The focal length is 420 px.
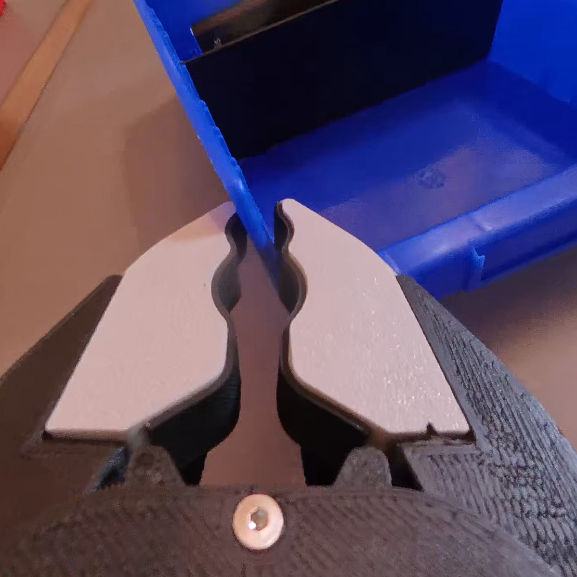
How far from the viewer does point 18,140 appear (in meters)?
0.345

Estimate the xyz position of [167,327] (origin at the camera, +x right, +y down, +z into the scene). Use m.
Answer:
(-0.024, 0.006, 0.082)

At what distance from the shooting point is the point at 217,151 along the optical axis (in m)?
0.123

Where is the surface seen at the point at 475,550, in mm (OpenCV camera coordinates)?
(21, 29, 54)

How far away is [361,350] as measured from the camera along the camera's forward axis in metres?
0.080

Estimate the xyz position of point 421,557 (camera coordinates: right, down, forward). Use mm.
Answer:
(14, 29, 53)

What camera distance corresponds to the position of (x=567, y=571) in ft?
0.187

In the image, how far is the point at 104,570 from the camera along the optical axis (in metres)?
0.049

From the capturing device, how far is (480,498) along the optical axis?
0.062m

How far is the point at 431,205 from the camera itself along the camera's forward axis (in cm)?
21.7

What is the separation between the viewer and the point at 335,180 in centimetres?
23.8

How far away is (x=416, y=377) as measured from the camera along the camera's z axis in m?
0.077
